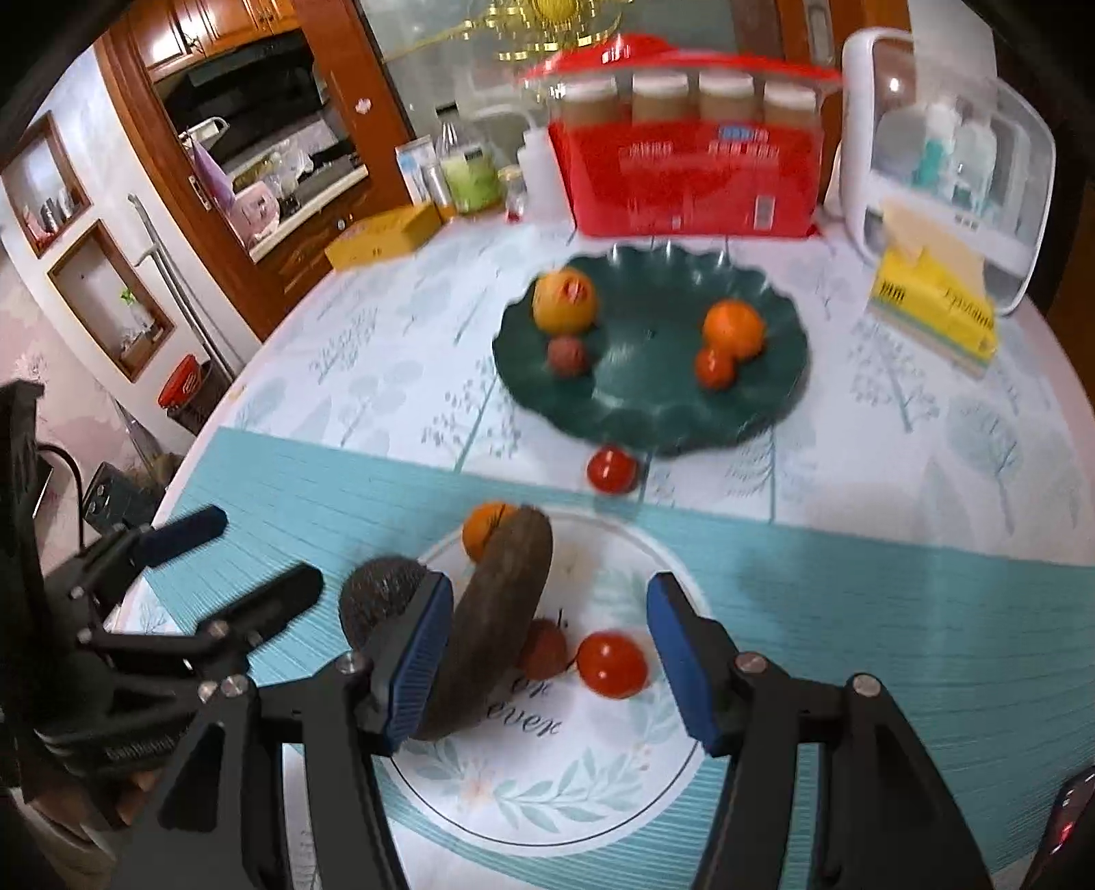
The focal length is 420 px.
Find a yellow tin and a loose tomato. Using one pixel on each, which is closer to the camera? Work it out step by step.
Yellow tin: pixel (384, 235), depth ≈ 51.4 cm
Loose tomato: pixel (610, 472), depth ≈ 23.5 cm
Compare the depths: 23.5 < 51.4
Closer: loose tomato
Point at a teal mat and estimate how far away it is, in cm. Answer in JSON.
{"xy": [854, 597], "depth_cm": 17.9}
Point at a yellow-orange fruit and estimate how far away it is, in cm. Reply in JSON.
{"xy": [563, 299], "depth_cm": 29.5}
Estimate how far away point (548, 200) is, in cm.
47.2
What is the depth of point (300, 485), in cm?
32.1
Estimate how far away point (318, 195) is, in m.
1.181
